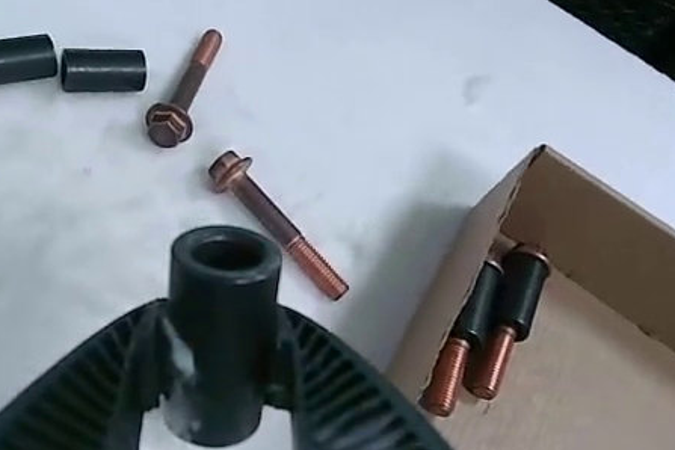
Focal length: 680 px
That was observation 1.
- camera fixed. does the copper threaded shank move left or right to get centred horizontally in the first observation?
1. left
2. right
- 1.
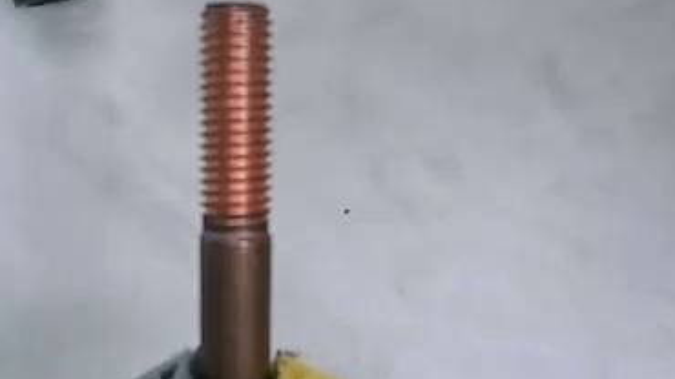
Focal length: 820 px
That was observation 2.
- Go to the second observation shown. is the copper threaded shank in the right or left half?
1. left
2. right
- 1.
